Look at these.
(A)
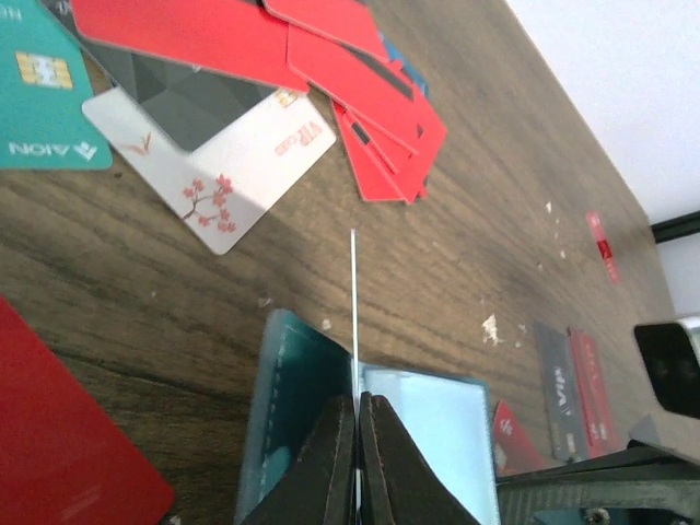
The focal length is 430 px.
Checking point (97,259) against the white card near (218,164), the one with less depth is point (97,259).
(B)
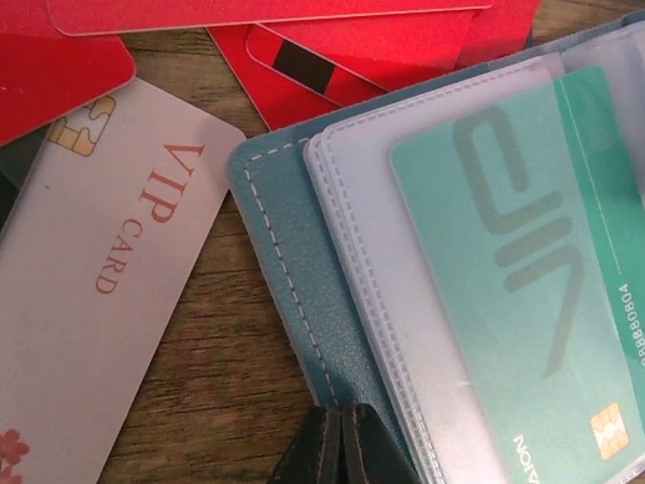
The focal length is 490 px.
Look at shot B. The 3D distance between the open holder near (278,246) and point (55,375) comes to four centimetres.
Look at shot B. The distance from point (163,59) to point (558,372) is ten centimetres.
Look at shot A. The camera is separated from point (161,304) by eleven centimetres.
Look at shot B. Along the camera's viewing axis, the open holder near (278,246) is nine centimetres out.
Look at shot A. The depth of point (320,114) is eighteen centimetres.
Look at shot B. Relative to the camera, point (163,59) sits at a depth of nine centimetres.
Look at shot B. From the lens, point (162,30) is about nine centimetres away.
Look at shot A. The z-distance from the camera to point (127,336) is ten centimetres.
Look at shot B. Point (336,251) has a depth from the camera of nine centimetres.
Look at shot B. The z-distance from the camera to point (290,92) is nine centimetres.
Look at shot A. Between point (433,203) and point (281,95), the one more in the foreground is point (281,95).
